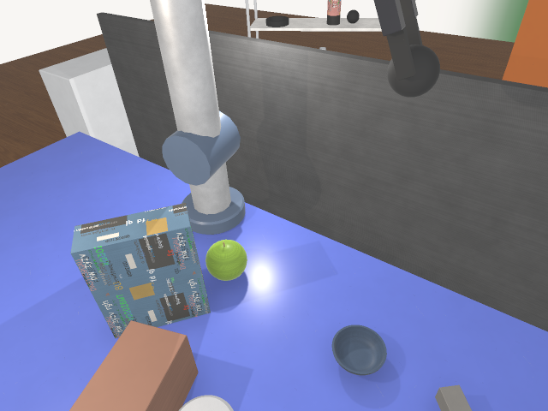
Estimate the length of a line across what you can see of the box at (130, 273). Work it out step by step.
Actual size ≈ 15.8 cm
Endpoints: (87, 284), (198, 258)
Size in the image = √((198 - 87)² + (284 - 258)²) = 114 px
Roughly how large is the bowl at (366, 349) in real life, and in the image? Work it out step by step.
Actual size ≈ 8.0 cm
Endpoints: (332, 349), (386, 349)
Size in the image = 386 - 332 = 54 px
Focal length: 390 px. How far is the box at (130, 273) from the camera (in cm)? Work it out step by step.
Depth = focal length · actual size / size in the image = 390 · 15.8 / 114 = 54.1 cm
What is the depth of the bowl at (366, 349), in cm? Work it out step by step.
Depth = focal length · actual size / size in the image = 390 · 8.0 / 54 = 57.8 cm
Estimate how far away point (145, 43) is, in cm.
109.3
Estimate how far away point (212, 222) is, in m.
0.802
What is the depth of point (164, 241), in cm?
54.6
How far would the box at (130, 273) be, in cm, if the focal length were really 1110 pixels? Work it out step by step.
Depth = focal length · actual size / size in the image = 1110 · 15.8 / 114 = 153.8 cm
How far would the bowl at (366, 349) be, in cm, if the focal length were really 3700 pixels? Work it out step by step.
Depth = focal length · actual size / size in the image = 3700 · 8.0 / 54 = 548.1 cm
